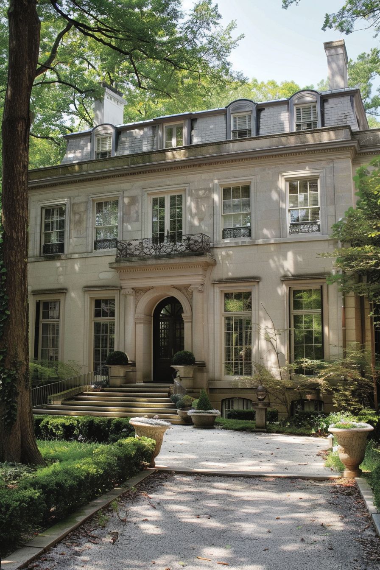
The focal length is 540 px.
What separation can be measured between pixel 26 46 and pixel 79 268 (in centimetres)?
1315

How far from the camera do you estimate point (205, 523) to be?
6.32m

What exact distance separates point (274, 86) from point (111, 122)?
1656 centimetres

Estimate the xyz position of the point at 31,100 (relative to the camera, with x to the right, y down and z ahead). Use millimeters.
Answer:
(-8071, -9411, 27391)

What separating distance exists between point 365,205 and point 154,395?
8820mm

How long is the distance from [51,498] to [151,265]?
13501 millimetres

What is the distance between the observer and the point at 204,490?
789cm

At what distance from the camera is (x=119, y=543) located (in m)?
5.66

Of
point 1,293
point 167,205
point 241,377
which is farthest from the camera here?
point 167,205

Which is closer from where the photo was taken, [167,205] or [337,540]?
[337,540]

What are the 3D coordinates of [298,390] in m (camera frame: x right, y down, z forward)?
(3.38, 3.30, 16.77)

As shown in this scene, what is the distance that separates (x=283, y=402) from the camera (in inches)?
671

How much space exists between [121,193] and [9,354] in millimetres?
13892

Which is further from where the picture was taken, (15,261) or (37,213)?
(37,213)

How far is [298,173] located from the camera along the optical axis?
61.0ft

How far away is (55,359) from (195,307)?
6743 millimetres

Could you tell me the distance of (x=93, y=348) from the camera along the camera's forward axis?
21172 millimetres

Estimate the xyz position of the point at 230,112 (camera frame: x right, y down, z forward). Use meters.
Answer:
(1.52, -6.52, 20.33)

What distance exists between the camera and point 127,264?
19438 mm

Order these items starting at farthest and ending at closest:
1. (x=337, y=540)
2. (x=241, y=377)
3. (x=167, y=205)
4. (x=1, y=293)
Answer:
(x=167, y=205), (x=241, y=377), (x=1, y=293), (x=337, y=540)

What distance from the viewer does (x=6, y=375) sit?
8039 mm

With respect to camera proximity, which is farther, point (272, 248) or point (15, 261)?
point (272, 248)

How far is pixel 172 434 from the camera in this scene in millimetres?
13469
